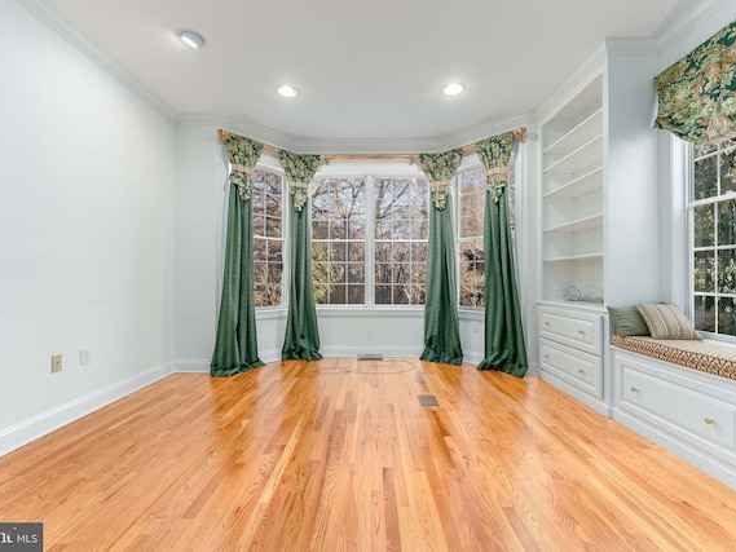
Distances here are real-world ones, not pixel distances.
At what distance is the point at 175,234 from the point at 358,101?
2222 millimetres

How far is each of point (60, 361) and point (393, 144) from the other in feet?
11.9

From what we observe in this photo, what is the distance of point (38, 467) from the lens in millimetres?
1826

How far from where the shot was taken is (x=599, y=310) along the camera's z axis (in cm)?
265

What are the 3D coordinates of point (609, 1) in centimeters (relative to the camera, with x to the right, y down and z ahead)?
(148, -168, 225)

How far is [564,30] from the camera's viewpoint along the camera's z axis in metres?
2.50

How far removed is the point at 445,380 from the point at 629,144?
2356 mm

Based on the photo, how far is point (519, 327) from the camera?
361 centimetres

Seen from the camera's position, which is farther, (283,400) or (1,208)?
(283,400)

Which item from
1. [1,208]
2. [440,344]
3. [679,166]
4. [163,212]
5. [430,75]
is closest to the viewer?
[1,208]

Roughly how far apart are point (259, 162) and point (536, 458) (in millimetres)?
3797

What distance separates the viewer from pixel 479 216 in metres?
4.16

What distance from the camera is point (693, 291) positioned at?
96.3 inches

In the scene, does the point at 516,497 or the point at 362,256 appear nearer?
the point at 516,497

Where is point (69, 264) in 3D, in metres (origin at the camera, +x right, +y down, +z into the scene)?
(-1.97, -0.08, 2.41)

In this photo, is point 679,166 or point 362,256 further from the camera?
point 362,256

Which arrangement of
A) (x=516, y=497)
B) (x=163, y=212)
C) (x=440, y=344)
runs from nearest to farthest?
(x=516, y=497)
(x=163, y=212)
(x=440, y=344)

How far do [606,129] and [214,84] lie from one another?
3.13 metres

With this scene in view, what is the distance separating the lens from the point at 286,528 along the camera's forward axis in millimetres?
1378

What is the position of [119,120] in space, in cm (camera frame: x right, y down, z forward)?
(-197, -123, 291)

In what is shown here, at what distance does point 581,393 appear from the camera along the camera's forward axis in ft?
9.24

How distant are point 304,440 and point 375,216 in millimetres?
3010

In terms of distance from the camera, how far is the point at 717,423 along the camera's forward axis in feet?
5.81
